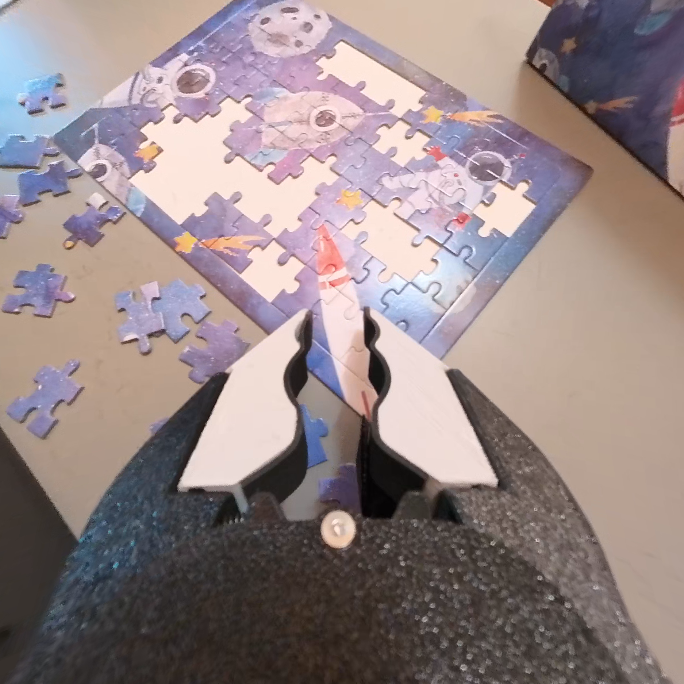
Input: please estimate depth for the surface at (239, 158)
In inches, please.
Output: 7.9 inches
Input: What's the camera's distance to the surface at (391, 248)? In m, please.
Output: 0.181 meters
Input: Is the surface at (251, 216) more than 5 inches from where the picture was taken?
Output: yes
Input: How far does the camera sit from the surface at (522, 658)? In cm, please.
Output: 3.8 centimeters
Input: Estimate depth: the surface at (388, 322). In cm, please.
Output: 12.1 centimeters
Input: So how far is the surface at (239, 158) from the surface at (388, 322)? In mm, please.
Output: 168 millimeters
